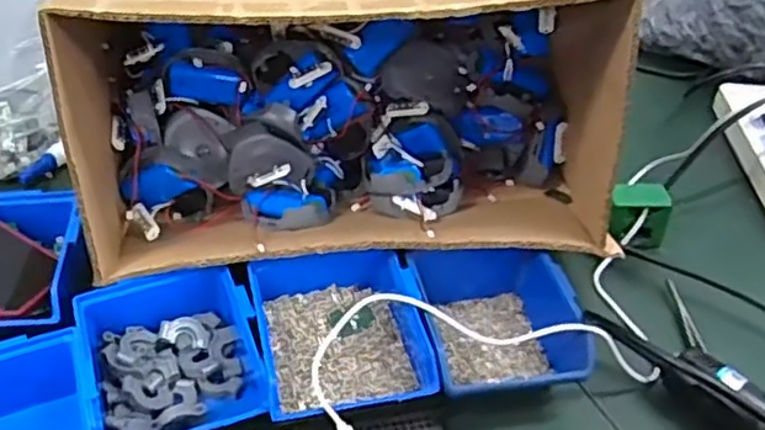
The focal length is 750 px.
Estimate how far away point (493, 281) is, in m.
0.539
